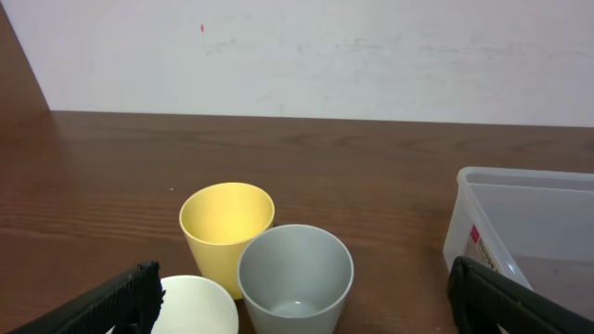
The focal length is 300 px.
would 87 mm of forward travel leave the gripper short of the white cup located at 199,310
no
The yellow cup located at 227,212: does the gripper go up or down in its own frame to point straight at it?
down
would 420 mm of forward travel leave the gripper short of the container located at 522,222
no
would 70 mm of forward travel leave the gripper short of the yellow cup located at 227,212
yes
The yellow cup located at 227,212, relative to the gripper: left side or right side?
left
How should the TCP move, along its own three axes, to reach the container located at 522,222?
0.222 m right, 0.106 m down, 0.171 m forward
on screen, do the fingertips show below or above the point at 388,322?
above
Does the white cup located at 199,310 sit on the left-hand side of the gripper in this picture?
yes
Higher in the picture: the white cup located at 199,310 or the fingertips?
the fingertips
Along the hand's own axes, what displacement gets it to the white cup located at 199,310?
0.064 m left, 0.095 m down, 0.061 m forward
